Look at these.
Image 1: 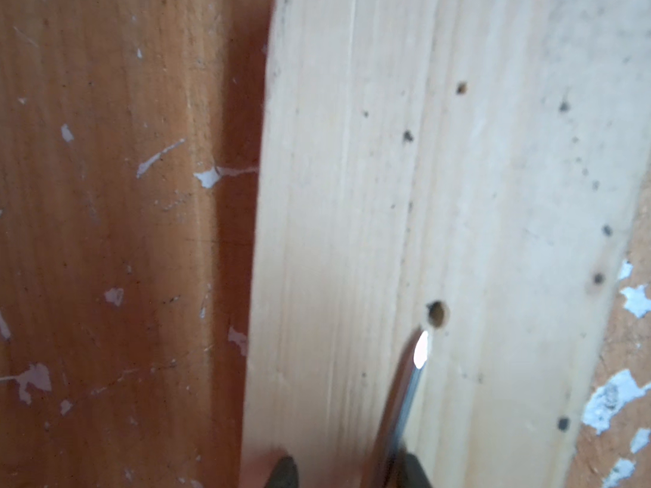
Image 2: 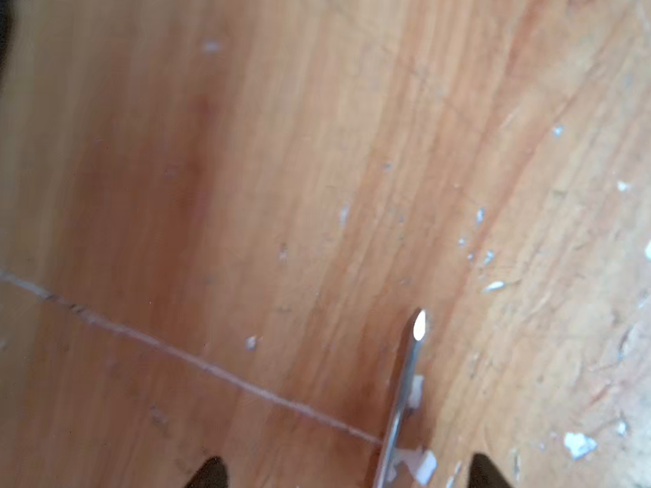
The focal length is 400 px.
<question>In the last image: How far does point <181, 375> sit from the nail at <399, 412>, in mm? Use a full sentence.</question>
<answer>The actual distance between the nail at <399, 412> and point <181, 375> is close to 74 mm.</answer>
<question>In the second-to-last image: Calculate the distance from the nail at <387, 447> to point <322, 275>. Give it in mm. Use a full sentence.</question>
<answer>In the real scene, the nail at <387, 447> and point <322, 275> are separated by 42 mm, point to point.</answer>
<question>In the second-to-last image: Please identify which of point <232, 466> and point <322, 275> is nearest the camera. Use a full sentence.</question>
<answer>In the comparison between point <232, 466> and point <322, 275>, the closer to the camera is point <322, 275>.</answer>
